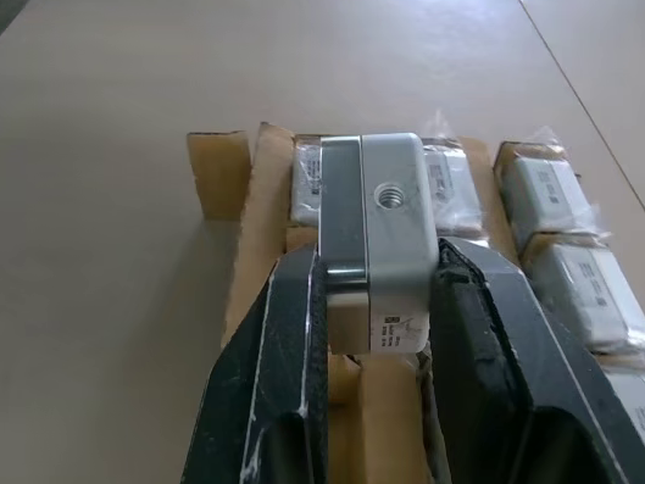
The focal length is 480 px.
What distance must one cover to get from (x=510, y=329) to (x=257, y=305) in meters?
0.037

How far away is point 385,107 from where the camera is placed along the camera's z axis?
29.6 cm

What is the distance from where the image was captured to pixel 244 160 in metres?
0.201

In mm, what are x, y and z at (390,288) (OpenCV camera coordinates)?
(13, 9, 92)

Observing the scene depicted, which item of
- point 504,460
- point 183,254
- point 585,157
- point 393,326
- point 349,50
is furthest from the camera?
point 349,50

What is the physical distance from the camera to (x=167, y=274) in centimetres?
21.2

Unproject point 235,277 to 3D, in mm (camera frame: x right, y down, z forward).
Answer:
(-30, 12, 169)

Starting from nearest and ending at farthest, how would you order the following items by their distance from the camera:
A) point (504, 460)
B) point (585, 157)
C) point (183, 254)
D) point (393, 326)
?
point (504, 460) → point (393, 326) → point (183, 254) → point (585, 157)

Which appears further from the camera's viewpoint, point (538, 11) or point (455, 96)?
point (538, 11)

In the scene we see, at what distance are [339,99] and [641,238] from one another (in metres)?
0.183

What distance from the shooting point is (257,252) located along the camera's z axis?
17.7 cm

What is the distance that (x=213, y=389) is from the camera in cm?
6.3

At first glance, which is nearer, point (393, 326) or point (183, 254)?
point (393, 326)

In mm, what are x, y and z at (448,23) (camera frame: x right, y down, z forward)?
(99, -173, 371)

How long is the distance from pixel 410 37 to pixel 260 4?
0.399ft

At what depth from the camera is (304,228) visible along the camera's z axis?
16.9 cm

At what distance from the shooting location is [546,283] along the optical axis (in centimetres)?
17.0

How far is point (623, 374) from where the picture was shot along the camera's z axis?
0.461 feet

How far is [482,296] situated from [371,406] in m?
0.080

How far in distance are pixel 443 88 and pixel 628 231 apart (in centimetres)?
14.4

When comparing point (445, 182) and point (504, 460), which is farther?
point (445, 182)

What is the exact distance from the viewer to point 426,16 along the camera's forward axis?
1.239 ft
